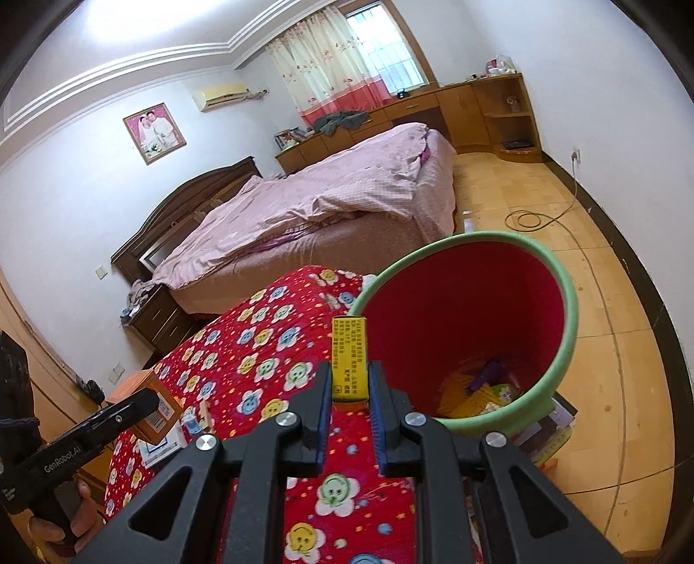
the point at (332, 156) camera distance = 222 cm
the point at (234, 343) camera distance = 41 cm
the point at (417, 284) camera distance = 35 cm
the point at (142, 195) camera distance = 177 cm
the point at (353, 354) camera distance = 12 cm
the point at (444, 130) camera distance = 238 cm
